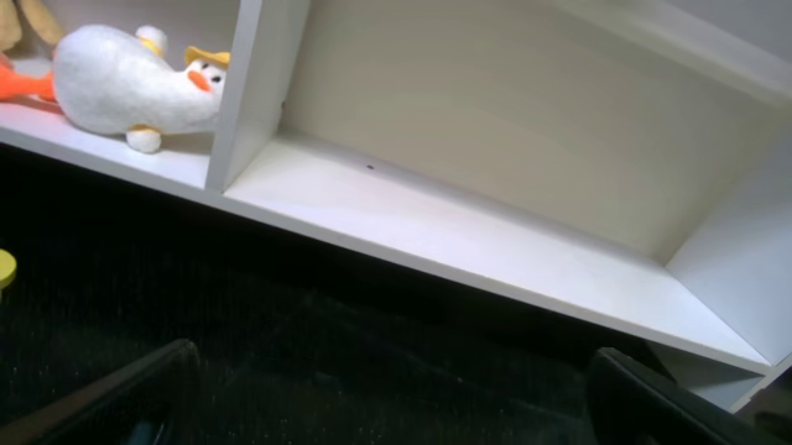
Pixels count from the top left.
**Question:** How far is the fingertip position from the orange beak?
Options: 29.8 centimetres | 46.5 centimetres | 72.7 centimetres
**Answer:** 29.8 centimetres

**Question:** How far is the fingertip position from the white plush duck?
Options: 47.8 centimetres | 75.4 centimetres | 30.4 centimetres | 118.8 centimetres
**Answer:** 30.4 centimetres

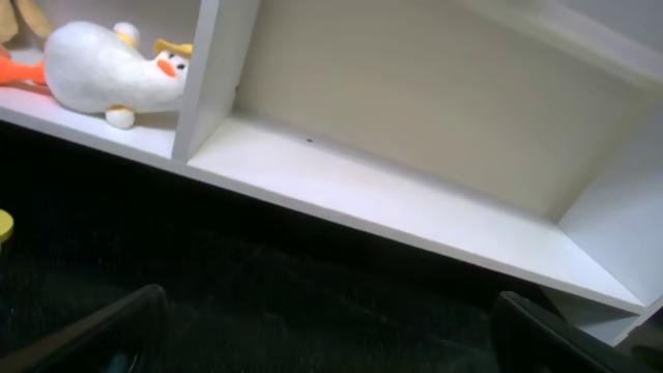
**Question:** How far is the fingertip position from the orange beak?
Options: 57.7 centimetres | 29.4 centimetres
**Answer:** 29.4 centimetres

**Question:** How far is the fingertip position from the white plush duck?
Options: 61.2 centimetres | 15.1 centimetres | 30.4 centimetres
**Answer:** 30.4 centimetres

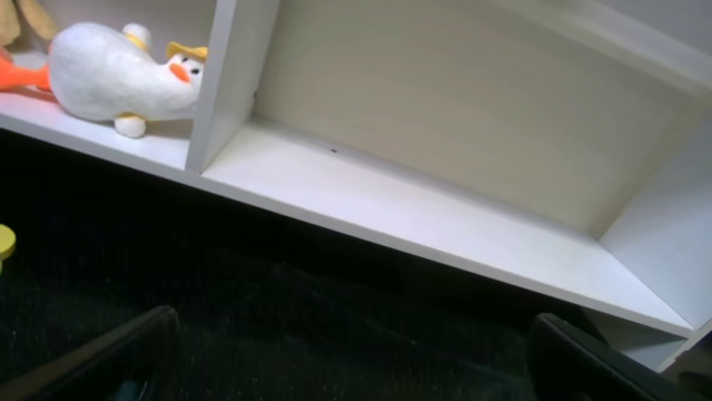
**Question:** How far is the fingertip position from the plush duck at pixel (107, 81)?
Options: 30.5 centimetres | 61.5 centimetres | 87.2 centimetres | 43.3 centimetres
**Answer:** 30.5 centimetres

**Question:** How far is the fingertip position from the orange beak?
Options: 13.5 centimetres | 29.6 centimetres | 64.7 centimetres | 141.5 centimetres
**Answer:** 29.6 centimetres

